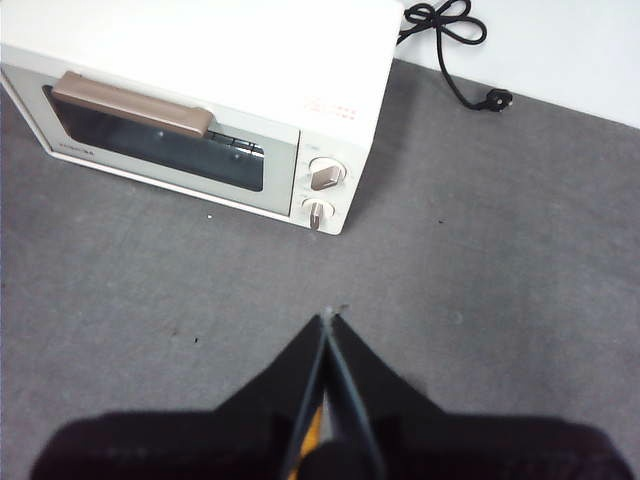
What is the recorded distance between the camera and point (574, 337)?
0.57 m

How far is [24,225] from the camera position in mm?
521

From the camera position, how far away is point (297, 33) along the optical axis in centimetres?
44.6

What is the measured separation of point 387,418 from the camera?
67 mm

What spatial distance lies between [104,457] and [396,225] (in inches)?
22.33

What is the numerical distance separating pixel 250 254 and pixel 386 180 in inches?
8.75

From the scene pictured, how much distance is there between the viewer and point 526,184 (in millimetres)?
673

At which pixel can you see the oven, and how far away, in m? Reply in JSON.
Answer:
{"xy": [169, 120], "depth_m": 0.390}

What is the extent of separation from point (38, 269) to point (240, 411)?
52.2cm

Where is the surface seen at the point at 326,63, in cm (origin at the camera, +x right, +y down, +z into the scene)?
(-0.2, -16.8, 43.3)

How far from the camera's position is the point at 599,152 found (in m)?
0.73

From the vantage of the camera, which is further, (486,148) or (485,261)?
(486,148)

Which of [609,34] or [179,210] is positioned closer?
[179,210]

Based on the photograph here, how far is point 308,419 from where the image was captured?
0.318 feet

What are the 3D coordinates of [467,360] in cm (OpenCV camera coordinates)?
(16.5, 14.4, 53.4)

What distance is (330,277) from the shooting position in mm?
555

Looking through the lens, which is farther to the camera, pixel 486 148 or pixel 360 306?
pixel 486 148

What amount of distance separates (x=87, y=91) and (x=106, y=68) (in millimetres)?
26
